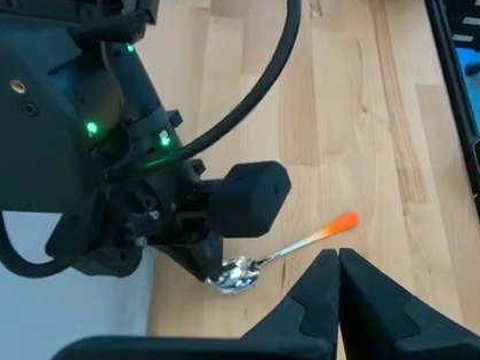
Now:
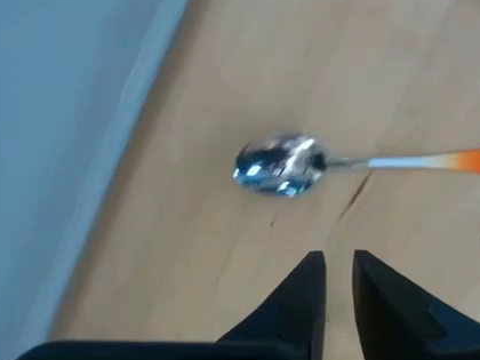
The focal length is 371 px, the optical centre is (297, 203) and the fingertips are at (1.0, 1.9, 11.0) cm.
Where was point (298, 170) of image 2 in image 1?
[244, 273]
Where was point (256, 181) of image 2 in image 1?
[224, 283]
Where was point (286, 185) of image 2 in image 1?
[240, 282]
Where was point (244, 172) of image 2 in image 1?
[216, 283]
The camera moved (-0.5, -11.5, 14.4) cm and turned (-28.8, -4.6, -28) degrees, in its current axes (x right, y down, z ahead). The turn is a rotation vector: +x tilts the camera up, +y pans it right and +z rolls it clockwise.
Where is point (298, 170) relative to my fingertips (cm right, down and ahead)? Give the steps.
In image 1: (244, 273)
Lens distortion: small
Corrected for the turn = (244, 273) rotated by (28.8, 4.6, 28) degrees = (291, 62)
Disparity in y = 62 - 170 = -108 px
Pixels from centre = 62 - 203 = -141 px
Depth = (focal length * move down - pixels from centre * move ahead) / disparity = (371 * (-11.5) - (-141) * 14.4) / (-108) = (-4266.5 - (-2030.4)) / (-108) = -2236.1 / (-108) = 20.7 cm
Right of the camera = (x - centre x) * depth / focal length = (298 - 297) * 20.7 / 371 = 0.1 cm
Down from the camera = (y - centre y) * depth / focal length = (170 - 203) * 20.7 / 371 = -1.8 cm
Offset = (right, down, depth) - fingertips = (0.1, -1.8, 20.7) - (1.0, 1.9, 11.0) = (-0.9, -3.7, 9.7) cm
Would the fingertips close on that exact spot? no
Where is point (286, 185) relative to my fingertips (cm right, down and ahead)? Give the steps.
In image 1: (240, 282)
Lens distortion: small
Corrected for the turn = (240, 282) rotated by (28.8, 4.6, 28) degrees = (283, 68)
Disparity in y = 68 - 185 = -117 px
Pixels from centre = 68 - 203 = -135 px
Depth = (focal length * move down - pixels from centre * move ahead) / disparity = (371 * (-11.5) - (-135) * 14.4) / (-117) = (-4266.5 - (-1944)) / (-117) = -2322.5 / (-117) = 19.9 cm
Right of the camera = (x - centre x) * depth / focal length = (286 - 297) * 19.9 / 371 = -0.6 cm
Down from the camera = (y - centre y) * depth / focal length = (185 - 203) * 19.9 / 371 = -1.0 cm
Offset = (right, down, depth) - fingertips = (-0.6, -1.0, 19.9) - (1.0, 1.9, 11.0) = (-1.6, -2.9, 8.9) cm
Would the fingertips close on that exact spot? no
